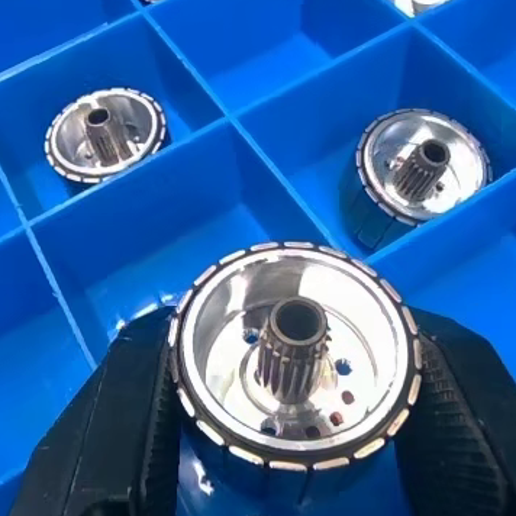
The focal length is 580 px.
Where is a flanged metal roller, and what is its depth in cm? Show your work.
Location: (296, 360)
Opposite edges: (251, 248), (345, 479)
Span in pixels = √((345 − 251)² + (479 − 248)²) = 249 px
Physical span ≈ 3.6 cm
Distance = focal length × physical span ÷ span in pixels = 580 × 3.6 ÷ 249 = 8.4 cm
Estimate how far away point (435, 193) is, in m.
0.135
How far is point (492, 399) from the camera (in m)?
0.068
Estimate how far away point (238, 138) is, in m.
0.137
